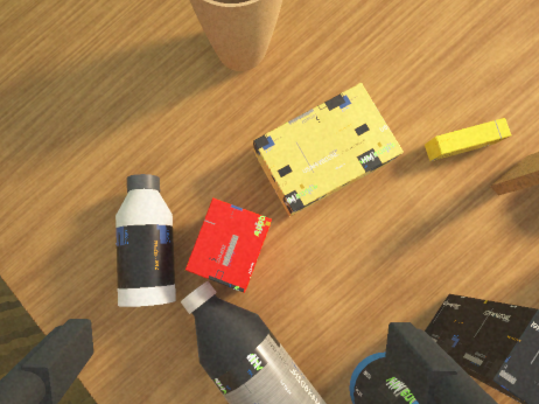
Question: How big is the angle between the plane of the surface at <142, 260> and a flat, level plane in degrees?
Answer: 12 deg

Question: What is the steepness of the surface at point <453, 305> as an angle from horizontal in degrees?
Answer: 90 deg

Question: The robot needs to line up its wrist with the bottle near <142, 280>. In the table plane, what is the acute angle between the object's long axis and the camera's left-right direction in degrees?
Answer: 86 deg

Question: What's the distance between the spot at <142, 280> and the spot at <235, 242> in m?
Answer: 0.085 meters

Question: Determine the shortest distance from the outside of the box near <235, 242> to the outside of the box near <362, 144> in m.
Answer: 0.021 meters

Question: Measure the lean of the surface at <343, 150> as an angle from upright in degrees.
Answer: 90 deg

